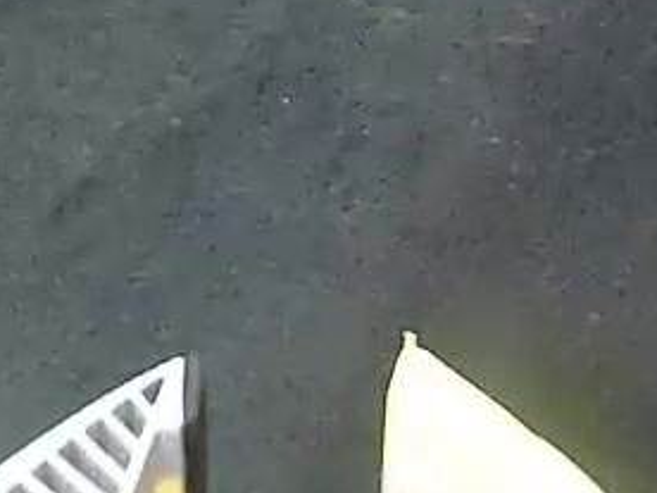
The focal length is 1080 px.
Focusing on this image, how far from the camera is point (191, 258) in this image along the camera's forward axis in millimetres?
164

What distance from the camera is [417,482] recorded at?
105 mm

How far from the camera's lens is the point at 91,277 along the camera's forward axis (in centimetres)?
16.5

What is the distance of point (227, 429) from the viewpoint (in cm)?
16.1

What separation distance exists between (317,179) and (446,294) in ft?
0.084

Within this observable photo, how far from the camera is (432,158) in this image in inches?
6.42

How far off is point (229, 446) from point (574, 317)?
54 millimetres

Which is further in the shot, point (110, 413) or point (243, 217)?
point (243, 217)

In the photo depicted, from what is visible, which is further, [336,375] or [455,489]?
[336,375]

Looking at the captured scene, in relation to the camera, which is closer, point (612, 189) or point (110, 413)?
point (110, 413)

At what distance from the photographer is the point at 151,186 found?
166 mm

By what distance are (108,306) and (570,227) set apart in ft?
0.230

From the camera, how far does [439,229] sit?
0.162m

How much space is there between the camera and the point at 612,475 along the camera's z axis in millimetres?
156

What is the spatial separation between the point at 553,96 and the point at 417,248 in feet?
0.099

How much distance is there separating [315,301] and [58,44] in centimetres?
5.9

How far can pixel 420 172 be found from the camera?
163 millimetres

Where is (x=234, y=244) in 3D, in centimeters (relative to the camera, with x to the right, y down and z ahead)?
(-1.4, 0.0, 16.4)

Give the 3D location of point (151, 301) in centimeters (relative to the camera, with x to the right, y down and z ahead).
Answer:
(-2.7, 0.8, 16.4)

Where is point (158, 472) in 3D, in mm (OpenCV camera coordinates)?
(-18, 24, 112)

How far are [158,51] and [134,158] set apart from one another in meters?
0.018
